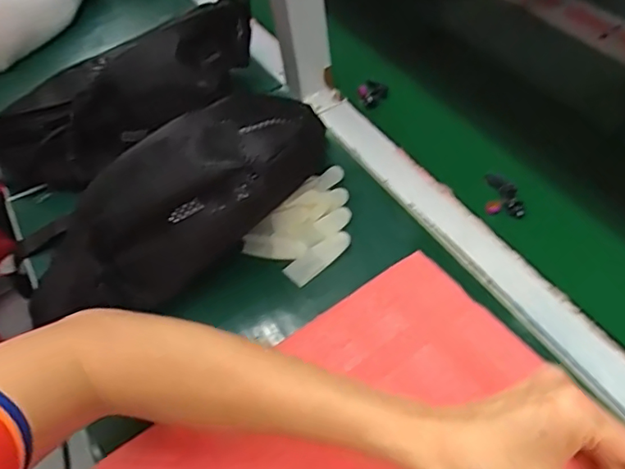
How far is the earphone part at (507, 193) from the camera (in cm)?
49.9
